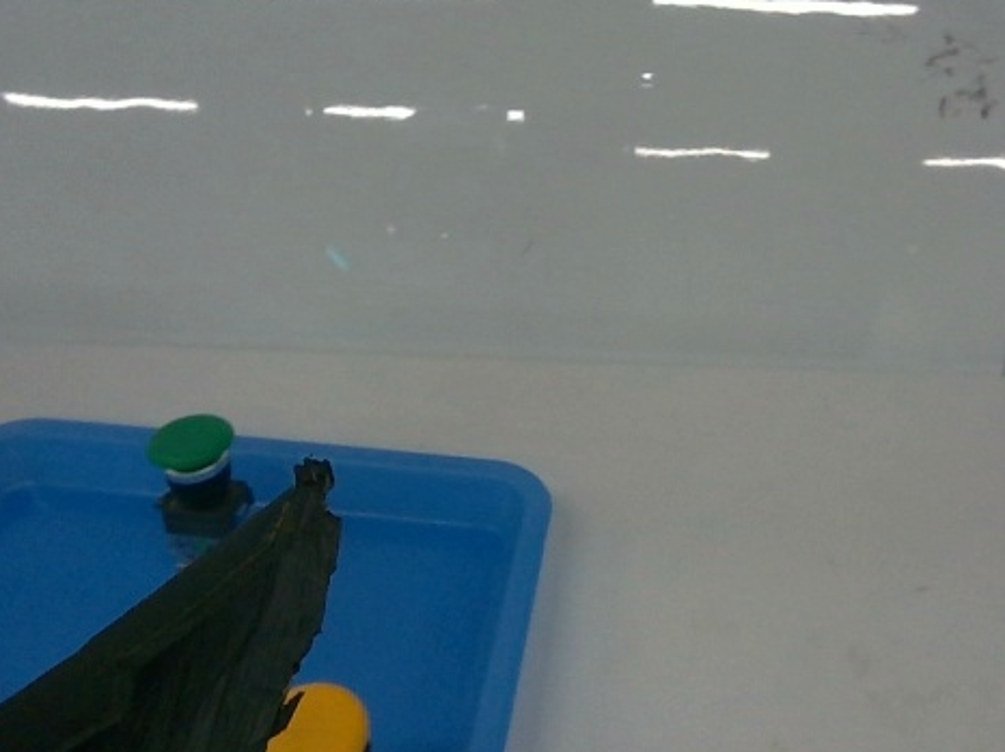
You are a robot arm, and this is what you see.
<question>Would cropping away the left half of this picture keep the green button at x=193, y=442 in view?</question>
<answer>no</answer>
<question>Would nudging the camera rightward bring the blue tray at x=35, y=539 closer to the middle of the view?</question>
<answer>no</answer>
